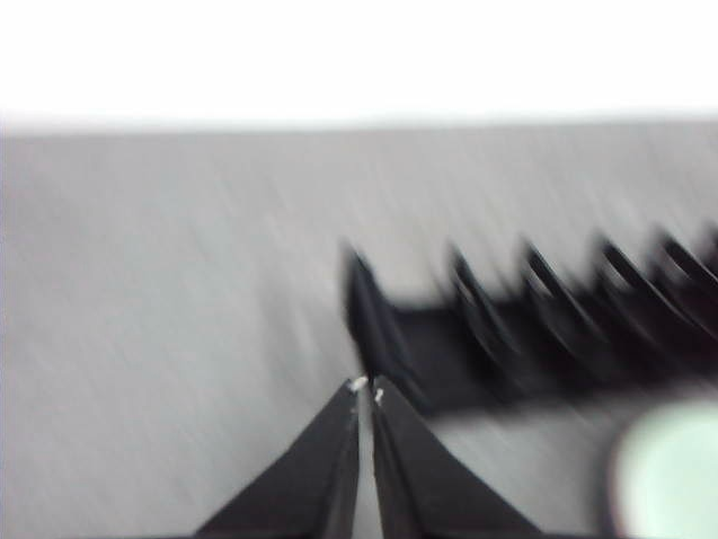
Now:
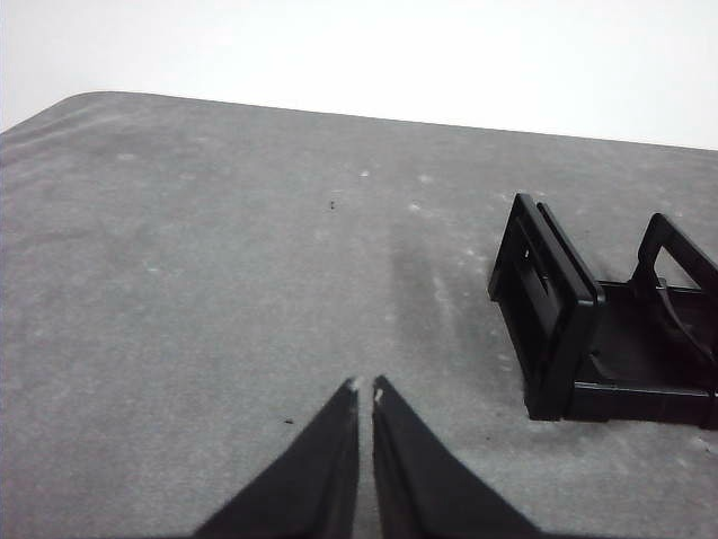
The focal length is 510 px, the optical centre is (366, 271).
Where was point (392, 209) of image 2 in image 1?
[260, 241]
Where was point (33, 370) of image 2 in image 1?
out of view
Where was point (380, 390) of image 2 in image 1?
on the gripper
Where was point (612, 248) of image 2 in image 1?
[445, 253]
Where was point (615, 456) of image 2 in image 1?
hidden
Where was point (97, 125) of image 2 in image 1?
out of view
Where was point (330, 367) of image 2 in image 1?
[212, 423]
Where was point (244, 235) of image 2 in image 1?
[122, 297]
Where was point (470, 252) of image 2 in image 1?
[328, 278]
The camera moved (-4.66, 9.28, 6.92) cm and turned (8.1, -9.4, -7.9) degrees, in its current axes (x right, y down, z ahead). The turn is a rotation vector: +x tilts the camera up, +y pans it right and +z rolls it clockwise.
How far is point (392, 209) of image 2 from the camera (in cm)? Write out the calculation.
Same point in image 1: (260, 241)
Lens distortion: small
With the camera's turn undone = (260, 241) rotated by (-8.1, 9.4, 7.9) degrees = (345, 305)
Disparity in y = 305 − 209 = 96 px
Pixels from centre = 305 − 271 = 34 px
Depth = (focal length × move down − pixels from centre × move ahead) ÷ disparity = (510 × 9.28 − 34 × 6.92) ÷ 96 = (4732.8 − 235.28) ÷ 96 = 4497.52 ÷ 96 = 46.8 cm
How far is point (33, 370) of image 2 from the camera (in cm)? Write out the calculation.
Same point in image 1: out of view, so can't triangulate
Estimated depth ≈ 27.0 cm
